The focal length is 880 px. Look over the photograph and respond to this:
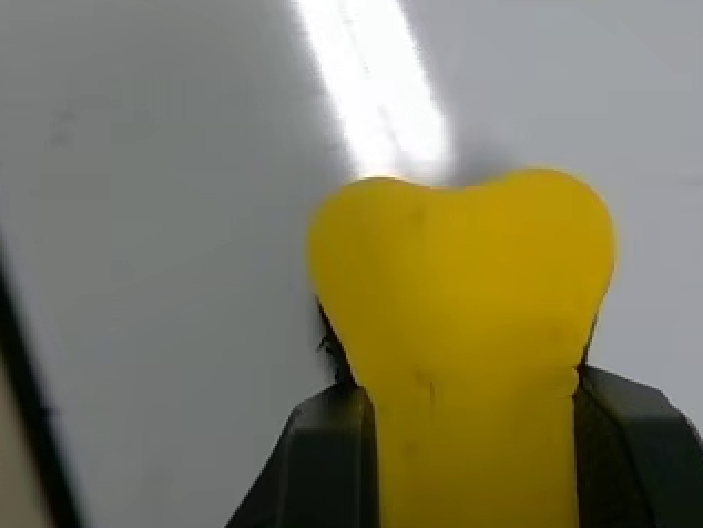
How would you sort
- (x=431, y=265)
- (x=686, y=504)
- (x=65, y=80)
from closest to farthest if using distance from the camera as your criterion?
(x=686, y=504) → (x=431, y=265) → (x=65, y=80)

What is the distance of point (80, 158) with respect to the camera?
123 mm

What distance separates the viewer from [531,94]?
0.131 meters

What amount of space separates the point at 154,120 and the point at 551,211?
0.192 feet

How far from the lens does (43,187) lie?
0.121 meters

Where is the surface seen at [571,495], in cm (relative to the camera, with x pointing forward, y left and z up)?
(8.5, -2.2, -2.3)

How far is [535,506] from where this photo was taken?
0.084m

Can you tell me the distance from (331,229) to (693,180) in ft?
0.204

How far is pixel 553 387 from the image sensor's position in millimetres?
88

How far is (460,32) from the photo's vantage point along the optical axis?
0.131 metres

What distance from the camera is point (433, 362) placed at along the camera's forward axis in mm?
89

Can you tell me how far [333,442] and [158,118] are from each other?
6.5 centimetres

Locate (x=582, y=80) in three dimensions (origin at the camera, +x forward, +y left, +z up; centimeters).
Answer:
(13.1, -3.4, 2.7)

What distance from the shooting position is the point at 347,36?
130 mm

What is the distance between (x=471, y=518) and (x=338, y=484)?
0.060 ft

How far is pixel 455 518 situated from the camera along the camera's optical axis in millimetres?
84

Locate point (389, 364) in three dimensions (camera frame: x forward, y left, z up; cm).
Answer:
(9.0, -0.4, -1.1)

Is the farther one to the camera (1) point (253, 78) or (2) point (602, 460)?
(1) point (253, 78)

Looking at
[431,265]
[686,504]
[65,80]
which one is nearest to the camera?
[686,504]

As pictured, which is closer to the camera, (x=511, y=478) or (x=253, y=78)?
(x=511, y=478)

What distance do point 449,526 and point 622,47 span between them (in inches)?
3.22

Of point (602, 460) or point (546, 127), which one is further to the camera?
point (546, 127)

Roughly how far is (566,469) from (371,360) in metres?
0.023
